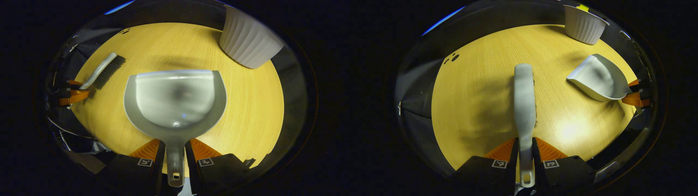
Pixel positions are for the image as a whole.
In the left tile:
1. Next, the distance between the dustpan at (174, 100) and the spot at (126, 148).
Approx. 184 mm
2. Could you tell me how far apart the spot at (151, 109) and the spot at (160, 119) really are?
Approx. 29 mm
3. Which object lies further away from the lens, the spot at (224, 48) or the dustpan at (174, 100)?
The spot at (224, 48)
4. Kindly provide the distance between the spot at (175, 84) and the spot at (224, 48).
Approx. 238 mm
5. Checking: how far is the spot at (151, 109) from my camera right now?
Approx. 173 mm
6. is the camera less than 200 mm away from the spot at (160, 119)
Yes
